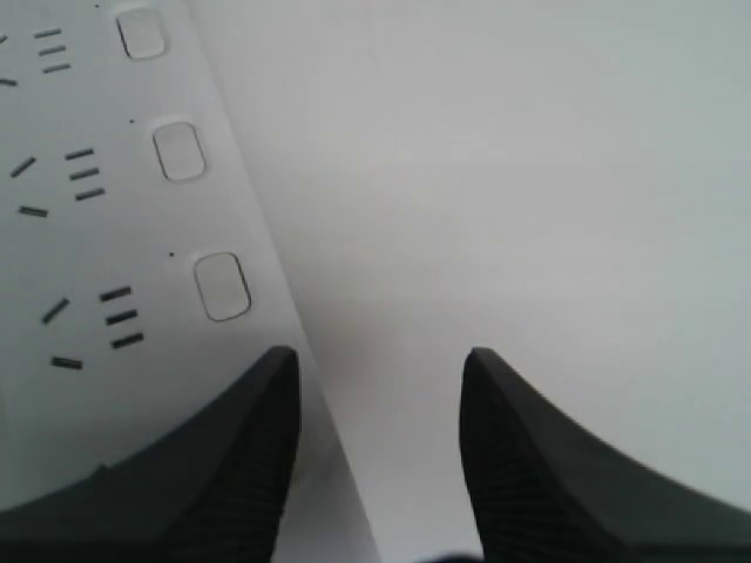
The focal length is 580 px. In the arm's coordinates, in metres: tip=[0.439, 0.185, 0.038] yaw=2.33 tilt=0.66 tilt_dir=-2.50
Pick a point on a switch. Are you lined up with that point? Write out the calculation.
Switch: pixel (223, 287)
Spot straight below the gripper: (358, 422)
Gap right in the image ≈ -0.038 m
Gap up in the image ≈ 0.031 m
Image right, in the arm's axes = (cos(yaw), sin(yaw)) = (cos(2.33), sin(2.33)) = (-0.688, 0.725)
Image up, in the arm's axes = (-sin(yaw), cos(yaw)) = (-0.725, -0.688)
Move = gap right · image right + gap up · image up = -0.038 · (-0.688, 0.725) + 0.031 · (-0.725, -0.688) = (0.004, -0.049) m
Target = tip + move = (0.439, 0.185) + (0.004, -0.049) = (0.443, 0.136) m
Length of the move = √(0.004² + (-0.049)²) = 0.049 m
Lined up (within 0.02 m)? 0.049 ≥ 0.02, so no
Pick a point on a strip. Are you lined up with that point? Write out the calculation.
Strip: pixel (63, 304)
Spot straight below the gripper: (358, 422)
Gap right in the image ≈ -0.074 m
Gap up in the image ≈ 0.025 m
Image right, in the arm's axes = (cos(yaw), sin(yaw)) = (cos(2.33), sin(2.33)) = (-0.688, 0.725)
Image up, in the arm's axes = (-sin(yaw), cos(yaw)) = (-0.725, -0.688)
Move = gap right · image right + gap up · image up = -0.074 · (-0.688, 0.725) + 0.025 · (-0.725, -0.688) = (0.033, -0.071) m
Target = tip + move = (0.439, 0.185) + (0.033, -0.071) = (0.472, 0.114) m
Length of the move = √(0.033² + (-0.071)²) = 0.078 m
Lined up (within 0.02 m)? 0.078 ≥ 0.02, so no
